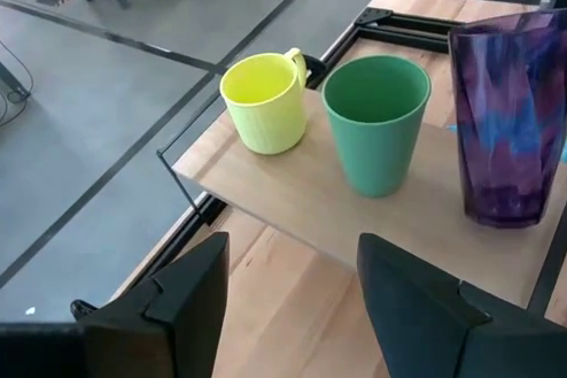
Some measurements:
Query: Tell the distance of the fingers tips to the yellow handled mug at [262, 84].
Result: roughly 35.9 centimeters
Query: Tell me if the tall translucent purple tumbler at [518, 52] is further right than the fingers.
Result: yes
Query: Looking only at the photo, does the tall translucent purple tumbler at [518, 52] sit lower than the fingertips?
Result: no
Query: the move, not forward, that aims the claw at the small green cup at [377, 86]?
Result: 9.1 centimeters right, then 2.5 centimeters up
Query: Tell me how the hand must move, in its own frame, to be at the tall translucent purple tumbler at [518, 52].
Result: 14.7 centimeters right, then 5.6 centimeters up, then 15.0 centimeters forward
